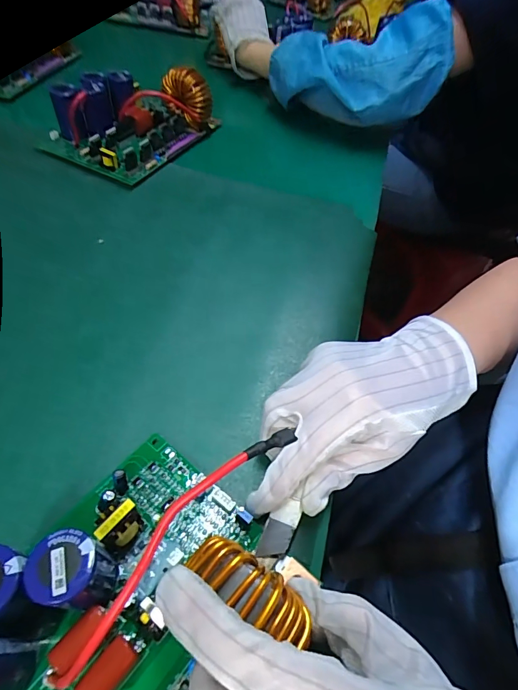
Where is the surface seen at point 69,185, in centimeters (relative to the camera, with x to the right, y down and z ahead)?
(-20.4, -17.1, 41.7)

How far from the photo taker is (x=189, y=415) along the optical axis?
0.922ft

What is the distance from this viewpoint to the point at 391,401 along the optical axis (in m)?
0.223

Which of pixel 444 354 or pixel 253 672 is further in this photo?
pixel 444 354

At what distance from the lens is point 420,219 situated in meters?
0.816

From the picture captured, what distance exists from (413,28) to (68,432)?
580 mm

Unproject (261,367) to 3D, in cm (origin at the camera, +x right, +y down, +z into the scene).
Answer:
(0.2, 1.8, 30.8)

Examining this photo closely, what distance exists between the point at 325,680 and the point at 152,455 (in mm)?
159

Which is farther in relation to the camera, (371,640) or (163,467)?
(163,467)

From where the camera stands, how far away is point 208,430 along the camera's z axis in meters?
0.276

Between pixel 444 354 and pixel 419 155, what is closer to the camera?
pixel 444 354

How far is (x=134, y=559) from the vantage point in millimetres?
219

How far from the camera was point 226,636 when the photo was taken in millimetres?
143

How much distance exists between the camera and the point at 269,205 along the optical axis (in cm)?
41.9

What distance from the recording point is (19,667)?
0.605 ft

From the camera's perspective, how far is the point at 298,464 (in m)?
0.226

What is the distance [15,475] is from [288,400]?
7.05 inches

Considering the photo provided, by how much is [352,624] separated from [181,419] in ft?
0.526

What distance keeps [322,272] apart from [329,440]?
0.656ft

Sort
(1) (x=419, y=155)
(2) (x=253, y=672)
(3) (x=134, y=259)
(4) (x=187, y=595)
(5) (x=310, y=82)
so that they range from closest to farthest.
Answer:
(2) (x=253, y=672) < (4) (x=187, y=595) < (3) (x=134, y=259) < (5) (x=310, y=82) < (1) (x=419, y=155)

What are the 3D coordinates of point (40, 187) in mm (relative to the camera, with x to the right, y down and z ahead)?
(-231, -167, 409)

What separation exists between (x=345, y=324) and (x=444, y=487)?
168 millimetres

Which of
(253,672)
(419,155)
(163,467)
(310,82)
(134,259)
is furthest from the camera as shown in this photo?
(419,155)
